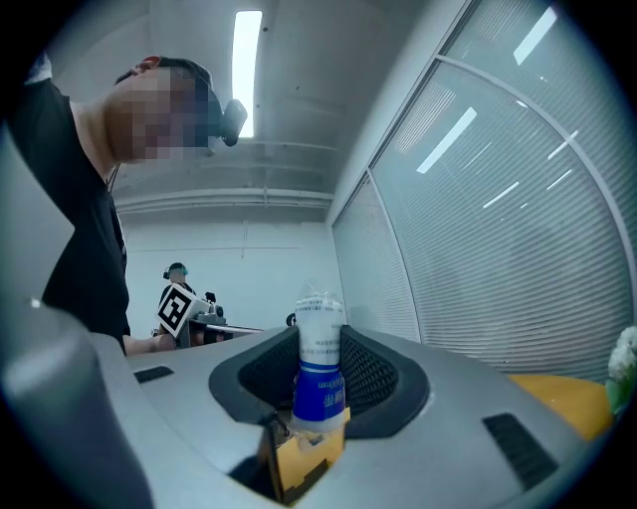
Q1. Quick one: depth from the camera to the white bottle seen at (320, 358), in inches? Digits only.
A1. 3.5

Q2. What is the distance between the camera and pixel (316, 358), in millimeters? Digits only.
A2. 89

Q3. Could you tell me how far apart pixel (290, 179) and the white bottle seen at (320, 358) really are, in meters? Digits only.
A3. 2.846

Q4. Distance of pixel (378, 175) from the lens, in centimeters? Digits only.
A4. 119.6

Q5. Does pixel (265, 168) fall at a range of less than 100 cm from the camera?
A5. No

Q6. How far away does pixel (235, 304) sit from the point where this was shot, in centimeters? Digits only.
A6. 176.7

